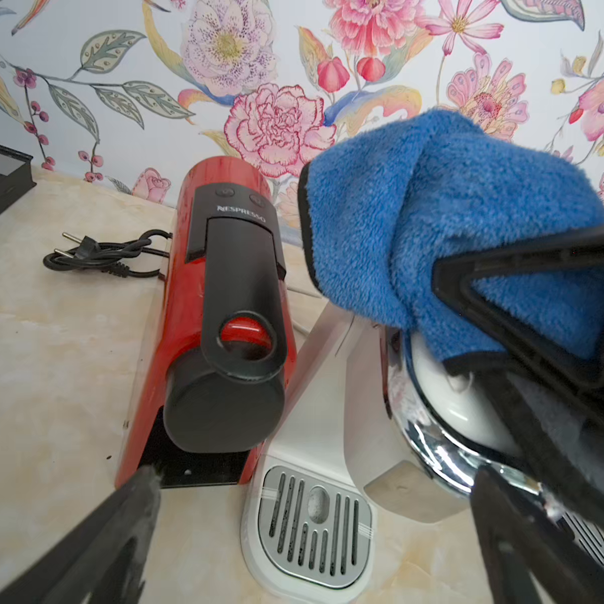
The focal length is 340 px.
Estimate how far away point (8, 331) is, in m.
0.314
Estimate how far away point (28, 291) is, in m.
0.348
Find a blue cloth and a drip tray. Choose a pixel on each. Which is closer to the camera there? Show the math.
Blue cloth: at (420, 192), depth ≈ 12.8 cm
Drip tray: at (313, 517), depth ≈ 29.2 cm
Compare the depths: 12.8 < 29.2
Closer: blue cloth
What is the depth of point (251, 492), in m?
0.288
